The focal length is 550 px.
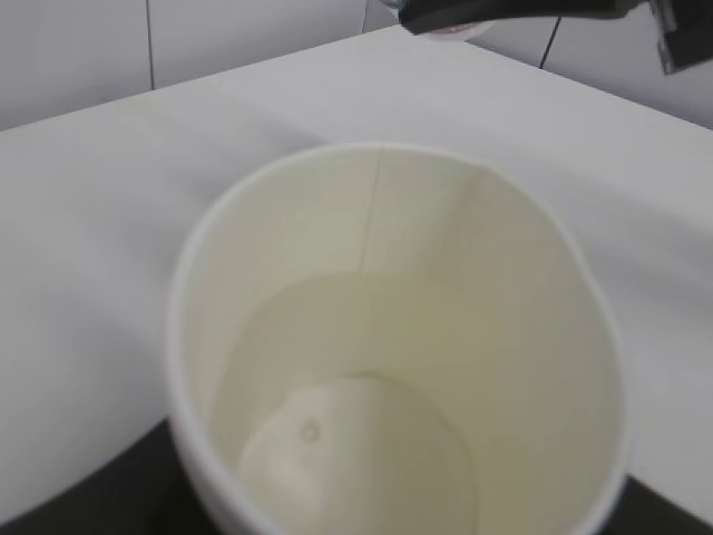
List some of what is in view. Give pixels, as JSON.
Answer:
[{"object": "cup", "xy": [390, 357]}]

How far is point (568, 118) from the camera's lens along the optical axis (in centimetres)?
53.6

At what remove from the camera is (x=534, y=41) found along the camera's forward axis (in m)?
0.657

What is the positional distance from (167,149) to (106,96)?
0.091 m

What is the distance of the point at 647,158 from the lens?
491 millimetres

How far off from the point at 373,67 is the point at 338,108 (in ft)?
0.409

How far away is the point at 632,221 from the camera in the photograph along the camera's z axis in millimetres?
392

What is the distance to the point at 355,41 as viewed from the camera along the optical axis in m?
0.624

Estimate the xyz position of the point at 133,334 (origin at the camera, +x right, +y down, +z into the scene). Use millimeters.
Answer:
(-94, 36, 232)

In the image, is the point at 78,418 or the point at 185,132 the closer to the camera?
the point at 78,418

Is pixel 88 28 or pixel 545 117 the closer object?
pixel 88 28

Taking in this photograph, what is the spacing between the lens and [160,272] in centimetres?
26.6

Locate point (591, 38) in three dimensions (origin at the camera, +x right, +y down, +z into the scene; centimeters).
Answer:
(26.4, -23.8, 62.4)

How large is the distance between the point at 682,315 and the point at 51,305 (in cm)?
32.5

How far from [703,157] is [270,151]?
40.5 cm

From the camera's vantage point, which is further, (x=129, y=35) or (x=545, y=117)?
(x=545, y=117)

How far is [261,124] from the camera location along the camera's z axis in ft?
1.362

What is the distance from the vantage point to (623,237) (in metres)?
0.371
